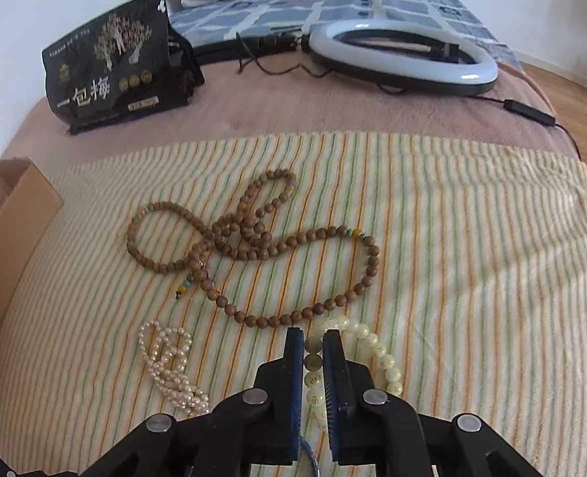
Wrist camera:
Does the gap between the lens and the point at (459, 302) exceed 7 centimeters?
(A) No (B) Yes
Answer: B
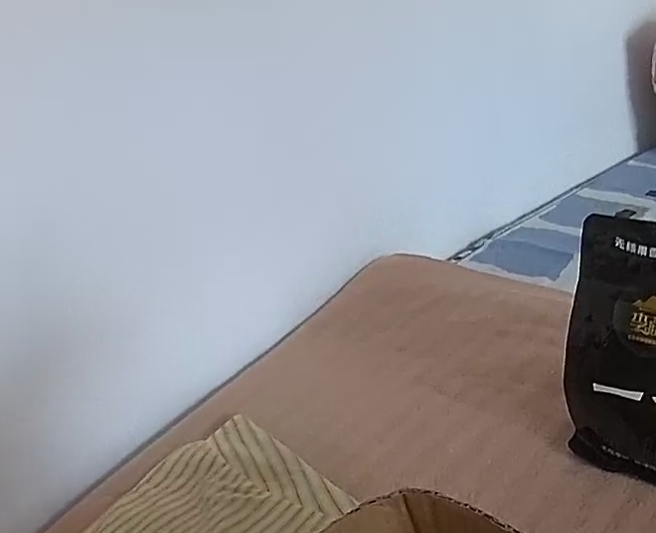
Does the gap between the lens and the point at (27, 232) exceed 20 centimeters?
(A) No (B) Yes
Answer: B
